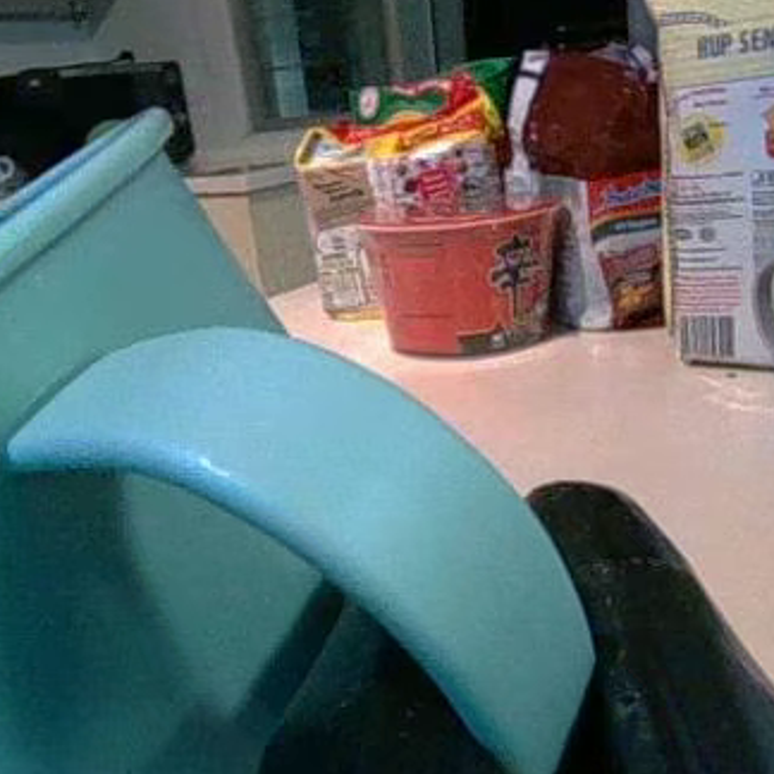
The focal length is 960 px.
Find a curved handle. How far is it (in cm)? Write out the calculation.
Position in the image: (254, 419)
Opposite edges: (111, 356), (575, 713)
Size in pixels = √((575 - 111)² + (713 - 356)²) = 585 px
Physical size ≈ 4.4 cm
Distance from the camera = focal length × physical size / size in pixels = 960 × 4.4 / 585 = 7.2 cm
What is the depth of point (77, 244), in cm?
8.0
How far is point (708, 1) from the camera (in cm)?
46.9
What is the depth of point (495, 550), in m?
0.06
